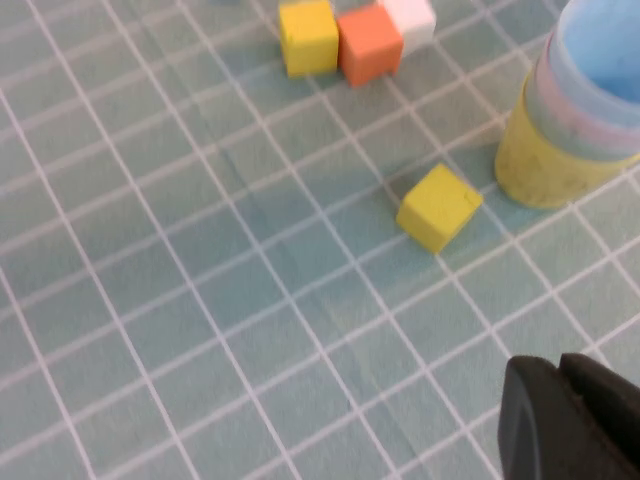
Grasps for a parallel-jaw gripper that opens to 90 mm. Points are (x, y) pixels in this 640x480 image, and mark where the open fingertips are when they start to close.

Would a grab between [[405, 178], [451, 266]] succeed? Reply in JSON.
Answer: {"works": true}

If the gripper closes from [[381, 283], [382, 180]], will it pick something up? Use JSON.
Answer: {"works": false, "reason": "slips"}

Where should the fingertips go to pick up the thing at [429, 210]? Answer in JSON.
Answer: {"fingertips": [[400, 188], [468, 246]]}

